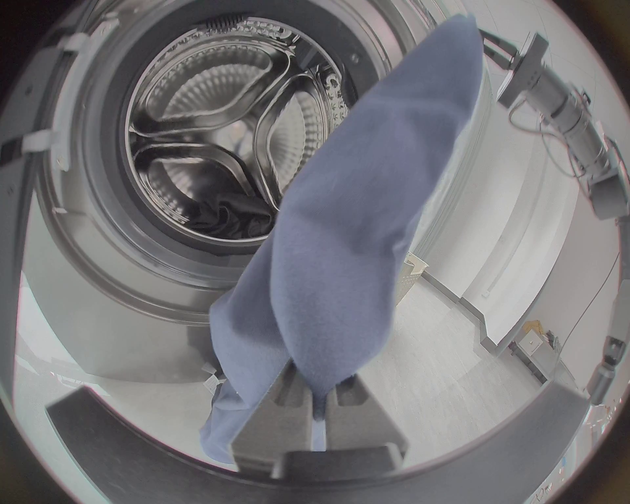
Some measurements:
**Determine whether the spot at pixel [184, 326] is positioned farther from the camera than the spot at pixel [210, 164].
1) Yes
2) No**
2

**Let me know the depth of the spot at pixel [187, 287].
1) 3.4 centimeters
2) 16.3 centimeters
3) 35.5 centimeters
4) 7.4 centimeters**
2

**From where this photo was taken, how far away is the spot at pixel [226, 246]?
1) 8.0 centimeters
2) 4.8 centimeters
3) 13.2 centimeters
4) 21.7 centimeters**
4

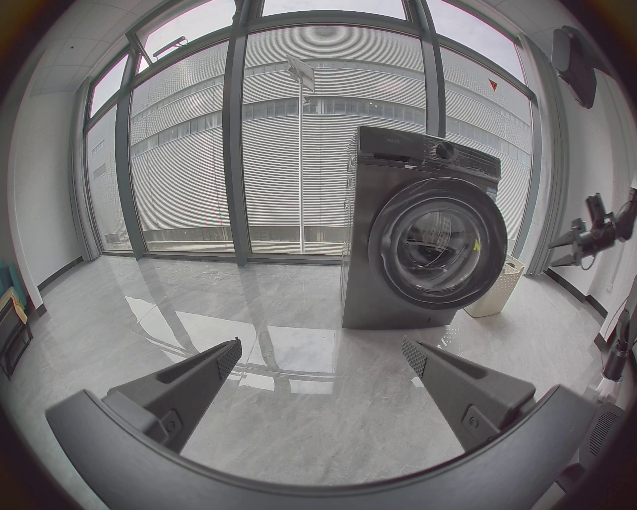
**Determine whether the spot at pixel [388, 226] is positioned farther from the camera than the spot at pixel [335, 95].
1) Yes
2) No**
2

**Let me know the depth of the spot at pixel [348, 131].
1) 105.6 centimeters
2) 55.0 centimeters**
1

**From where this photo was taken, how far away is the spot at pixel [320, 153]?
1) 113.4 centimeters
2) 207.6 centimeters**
1

